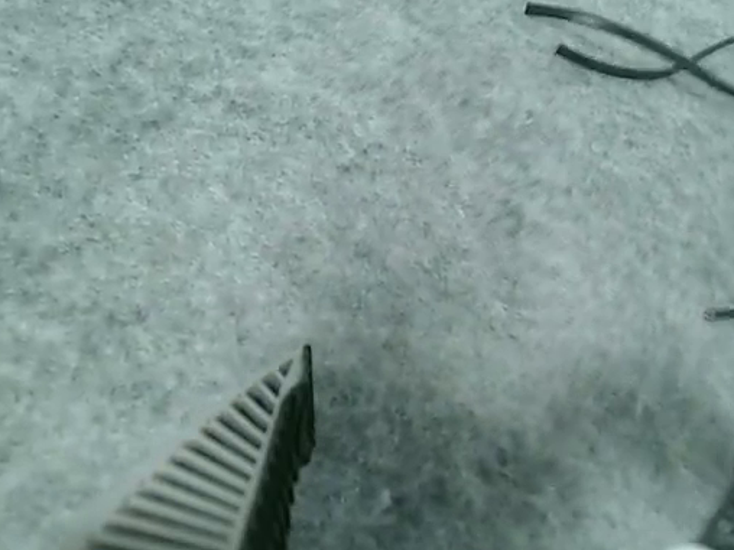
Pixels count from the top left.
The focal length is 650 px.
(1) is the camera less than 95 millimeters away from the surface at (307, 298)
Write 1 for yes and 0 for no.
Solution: 0
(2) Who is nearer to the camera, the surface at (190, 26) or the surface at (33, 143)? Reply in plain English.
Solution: Of the surface at (190, 26) and the surface at (33, 143), nearest the camera position is the surface at (33, 143).
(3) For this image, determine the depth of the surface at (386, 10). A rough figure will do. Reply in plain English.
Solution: The surface at (386, 10) appears at a camera distance of 248 millimeters.
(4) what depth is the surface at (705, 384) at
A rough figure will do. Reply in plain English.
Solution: The surface at (705, 384) is at a depth of 231 millimeters.
